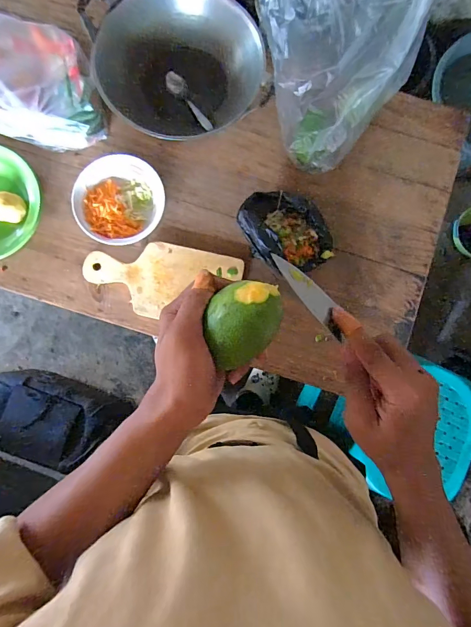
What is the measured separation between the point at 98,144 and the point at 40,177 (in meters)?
0.124

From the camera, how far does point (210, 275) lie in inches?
12.24

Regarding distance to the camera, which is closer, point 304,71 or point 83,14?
point 304,71

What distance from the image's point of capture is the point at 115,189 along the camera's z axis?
67.3 cm

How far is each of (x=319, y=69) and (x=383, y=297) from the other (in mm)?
395

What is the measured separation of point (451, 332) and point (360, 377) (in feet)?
4.289

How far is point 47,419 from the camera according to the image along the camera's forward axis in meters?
1.226

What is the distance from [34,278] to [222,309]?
1.805ft

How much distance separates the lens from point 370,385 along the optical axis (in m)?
0.310

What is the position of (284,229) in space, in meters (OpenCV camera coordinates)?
(0.091, -0.154, 0.658)

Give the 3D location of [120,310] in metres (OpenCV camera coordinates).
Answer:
(-0.211, -0.007, 0.694)

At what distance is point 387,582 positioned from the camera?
8.92 inches

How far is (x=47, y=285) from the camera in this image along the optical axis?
2.284 feet

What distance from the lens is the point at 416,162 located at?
0.690 meters

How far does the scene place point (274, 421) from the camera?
56.2 centimetres

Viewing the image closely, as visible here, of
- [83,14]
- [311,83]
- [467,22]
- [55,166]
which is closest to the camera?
[311,83]

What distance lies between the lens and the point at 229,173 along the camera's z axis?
71.8 cm

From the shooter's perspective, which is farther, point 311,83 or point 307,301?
point 311,83

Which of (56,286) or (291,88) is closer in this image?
(291,88)

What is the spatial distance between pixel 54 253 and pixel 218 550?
2.066 ft

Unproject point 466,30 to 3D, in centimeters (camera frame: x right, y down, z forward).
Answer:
(82.7, -101.7, 125.3)

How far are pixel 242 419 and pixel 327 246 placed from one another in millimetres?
341

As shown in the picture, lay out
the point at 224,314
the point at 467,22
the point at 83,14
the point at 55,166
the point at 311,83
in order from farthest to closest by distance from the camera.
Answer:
1. the point at 467,22
2. the point at 55,166
3. the point at 83,14
4. the point at 311,83
5. the point at 224,314
